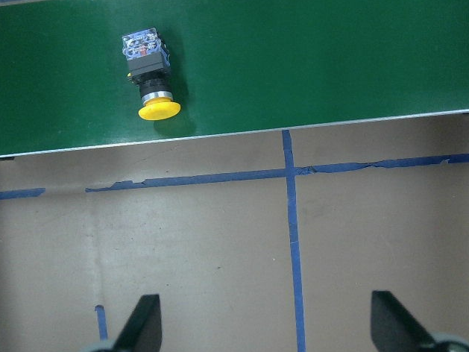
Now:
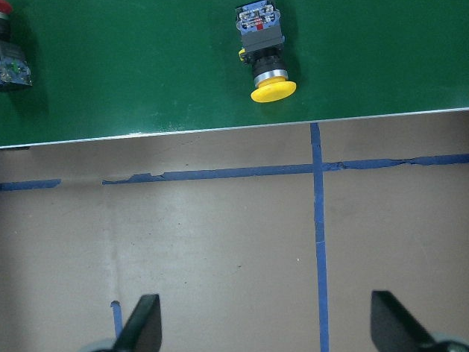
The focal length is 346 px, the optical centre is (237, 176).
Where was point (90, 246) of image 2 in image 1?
[74, 252]
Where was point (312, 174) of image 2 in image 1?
[284, 179]
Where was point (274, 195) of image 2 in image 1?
[249, 198]
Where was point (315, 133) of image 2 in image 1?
[287, 140]
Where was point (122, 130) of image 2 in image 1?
[103, 140]
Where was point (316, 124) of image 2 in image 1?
[287, 131]
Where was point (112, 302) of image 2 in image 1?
[97, 306]
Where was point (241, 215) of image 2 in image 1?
[219, 218]
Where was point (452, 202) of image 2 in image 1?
[415, 202]
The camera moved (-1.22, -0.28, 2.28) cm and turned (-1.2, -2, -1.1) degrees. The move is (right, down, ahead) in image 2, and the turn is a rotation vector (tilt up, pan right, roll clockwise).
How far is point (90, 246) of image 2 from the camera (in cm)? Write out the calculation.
Same point in image 1: (74, 252)
Lens distortion: small
Corrected for the turn = (74, 252) rotated by (1.2, 2, 1.1) degrees = (88, 240)
Parallax in y = 240 - 246 = -6 px, too small to triangulate
Depth: about 41.3 cm
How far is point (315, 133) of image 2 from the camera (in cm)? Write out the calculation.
Same point in image 1: (287, 140)
Lens distortion: small
Corrected for the turn = (287, 140) rotated by (1.2, 2, 1.1) degrees = (300, 134)
Parallax in x = 300 - 315 = -15 px
Pixels from centre = 300 - 237 = 63 px
Depth = (focal length * move right - pixels from centre * move ahead) / parallax = (346 * (-1.22) - 63 * 2.28) / (-15) = (-422.12 - 143.64) / (-15) = -565.76 / (-15) = 37.7 cm
